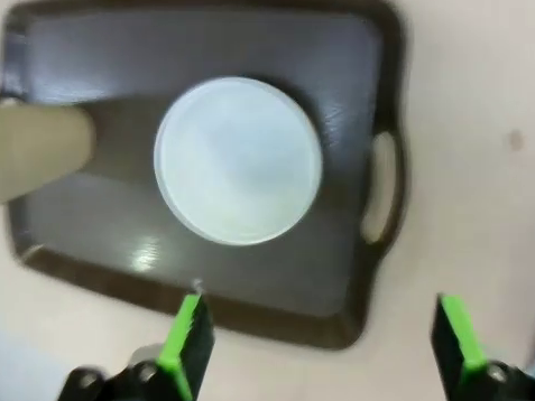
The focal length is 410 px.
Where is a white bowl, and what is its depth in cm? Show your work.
Pixel: (238, 150)
Opposite edges: (237, 77), (237, 244)
Size in pixels = 244 − 77 = 167 px
True size ≈ 11.3 cm
Depth = focal length × true size / size in pixels = 410 × 11.3 / 167 = 27.7 cm
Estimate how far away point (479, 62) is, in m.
0.280
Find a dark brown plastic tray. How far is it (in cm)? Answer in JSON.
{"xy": [118, 53], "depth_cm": 31.7}
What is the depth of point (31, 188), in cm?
27.4
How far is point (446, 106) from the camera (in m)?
0.292
